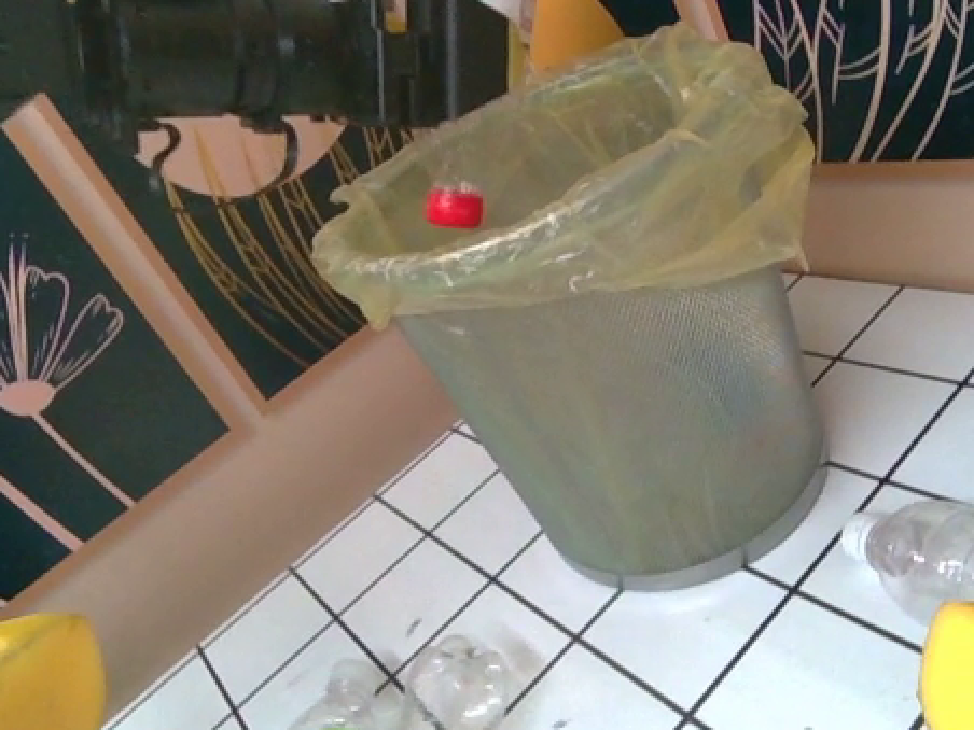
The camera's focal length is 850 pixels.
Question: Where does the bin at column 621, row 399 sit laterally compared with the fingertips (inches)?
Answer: Right by 2.7 in

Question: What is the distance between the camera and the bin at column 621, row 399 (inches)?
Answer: 18.4 in

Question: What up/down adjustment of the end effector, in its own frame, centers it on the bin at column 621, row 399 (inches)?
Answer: Down by 6.5 in

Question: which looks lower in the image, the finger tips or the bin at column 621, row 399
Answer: The finger tips

